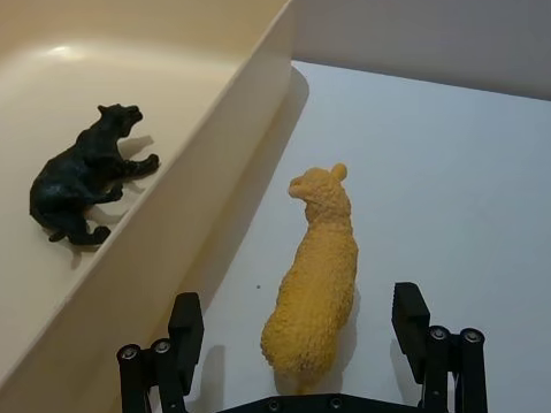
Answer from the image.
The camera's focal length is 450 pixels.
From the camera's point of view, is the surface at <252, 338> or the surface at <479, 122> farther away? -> surface at <479, 122>
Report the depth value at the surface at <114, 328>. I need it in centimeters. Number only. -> 16.0
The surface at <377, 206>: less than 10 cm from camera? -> no
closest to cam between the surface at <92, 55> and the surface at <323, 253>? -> surface at <323, 253>
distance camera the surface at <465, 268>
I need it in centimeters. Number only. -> 23.8
